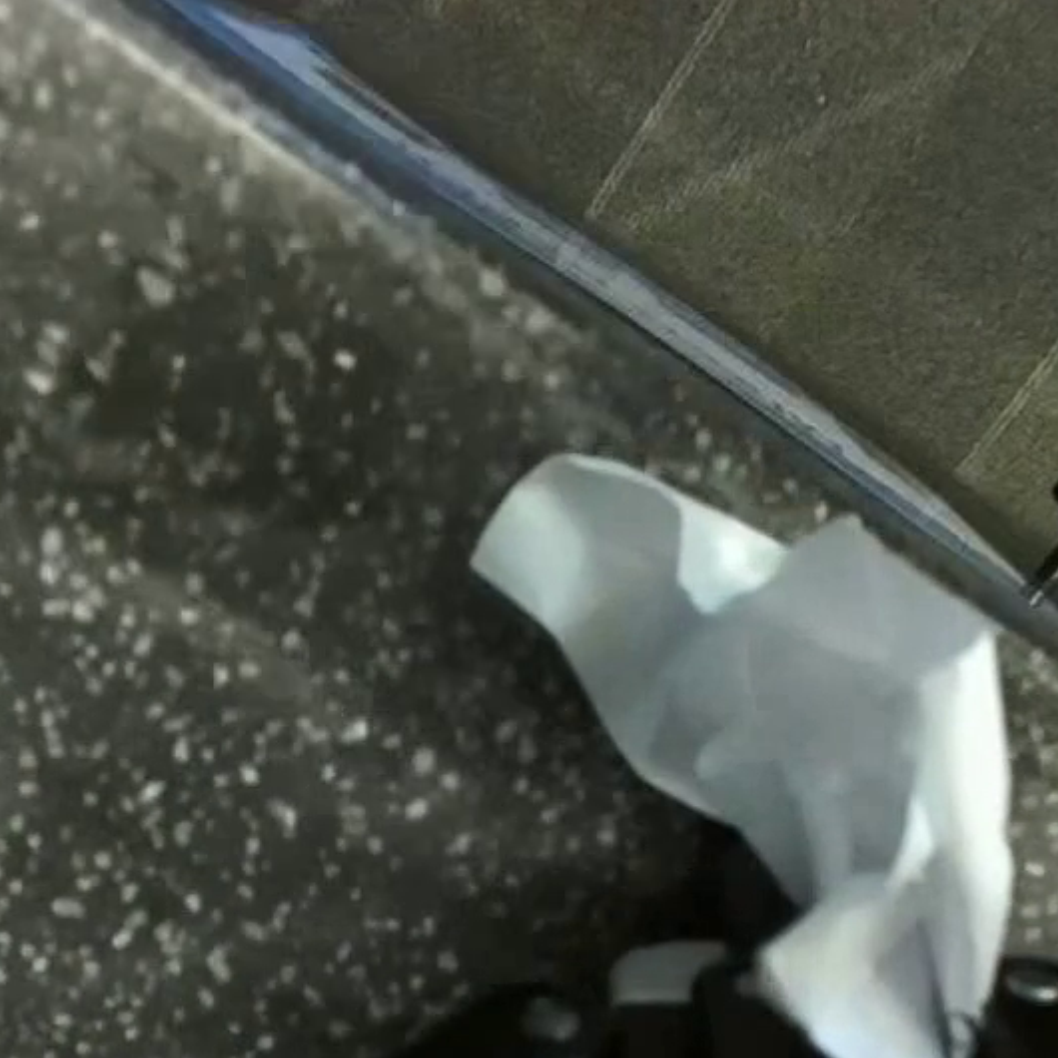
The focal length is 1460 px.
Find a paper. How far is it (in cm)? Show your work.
Pixel: (785, 667)
Edges: (735, 827), (993, 646)
Size in the image = √((993 - 735)² + (827 - 646)²) = 315 px
True size ≈ 3.2 cm
Depth = focal length · true size / size in the image = 1460 · 3.2 / 315 = 14.8 cm
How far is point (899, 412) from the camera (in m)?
0.972
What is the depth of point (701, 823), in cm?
16.8
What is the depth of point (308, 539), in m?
0.157
